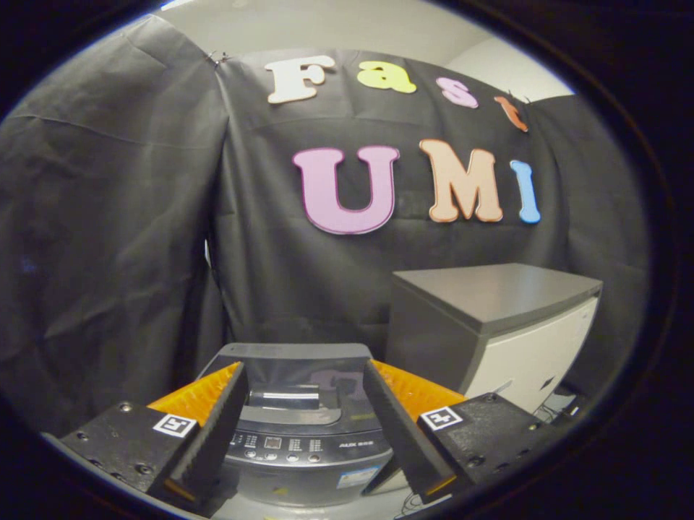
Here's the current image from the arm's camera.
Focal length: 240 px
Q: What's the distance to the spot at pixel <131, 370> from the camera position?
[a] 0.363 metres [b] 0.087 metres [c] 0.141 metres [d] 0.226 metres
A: d
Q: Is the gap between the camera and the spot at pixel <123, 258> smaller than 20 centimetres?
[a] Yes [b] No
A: b
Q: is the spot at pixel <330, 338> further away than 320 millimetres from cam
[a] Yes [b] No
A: a
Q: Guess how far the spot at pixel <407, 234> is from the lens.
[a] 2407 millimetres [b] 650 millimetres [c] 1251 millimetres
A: b
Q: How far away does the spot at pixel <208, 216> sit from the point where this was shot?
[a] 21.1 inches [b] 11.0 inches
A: a
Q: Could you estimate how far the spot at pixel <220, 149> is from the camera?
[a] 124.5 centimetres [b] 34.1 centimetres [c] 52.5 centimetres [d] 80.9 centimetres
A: c
